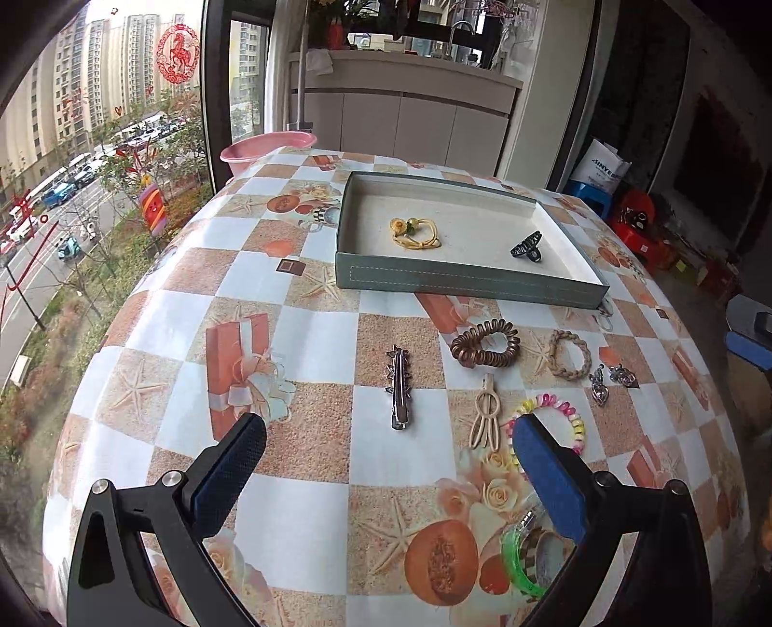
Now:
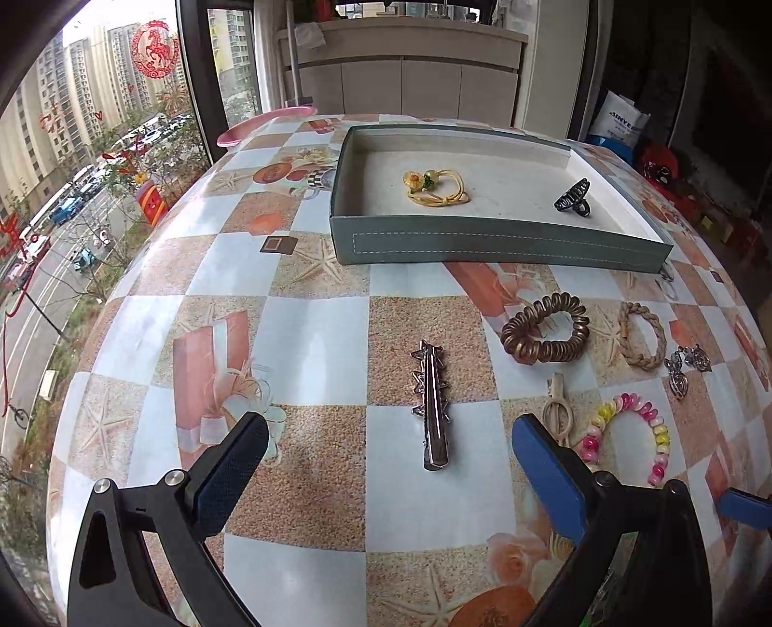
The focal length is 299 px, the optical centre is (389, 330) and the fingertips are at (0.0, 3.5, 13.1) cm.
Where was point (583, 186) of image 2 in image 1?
[535, 237]
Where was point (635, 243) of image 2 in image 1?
[571, 285]
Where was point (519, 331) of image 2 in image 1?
[464, 343]
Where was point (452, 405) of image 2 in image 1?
[412, 389]
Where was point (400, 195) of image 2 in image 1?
[386, 237]
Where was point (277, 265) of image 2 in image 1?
[290, 283]
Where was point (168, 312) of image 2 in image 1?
[200, 308]
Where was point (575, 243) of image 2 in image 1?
[519, 284]
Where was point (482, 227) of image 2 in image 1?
[446, 269]
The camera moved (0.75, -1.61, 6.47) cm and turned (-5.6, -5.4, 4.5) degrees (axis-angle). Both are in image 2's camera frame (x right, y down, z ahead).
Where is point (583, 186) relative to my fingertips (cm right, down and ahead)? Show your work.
Match in image 1: (535, 237)
Lens distortion: too large to triangulate
Estimated depth ~ 20.6 cm
Right of the camera ~ 17.6 cm
Down from the camera ~ -13.1 cm
From the fingertips = (right, down, depth) - fingertips = (17.6, -13.1, 20.6) - (0.0, 3.5, 13.1) = (17.6, -16.6, 7.5) cm
Between the fingers? no
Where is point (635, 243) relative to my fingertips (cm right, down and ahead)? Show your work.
Match in image 1: (571, 285)
Lens distortion: too large to triangulate
Estimated depth ~ 16.7 cm
Right of the camera ~ 19.3 cm
Down from the camera ~ -6.8 cm
From the fingertips = (right, down, depth) - fingertips = (19.3, -6.8, 16.7) - (0.0, 3.5, 13.1) = (19.3, -10.3, 3.6) cm
Between the fingers? no
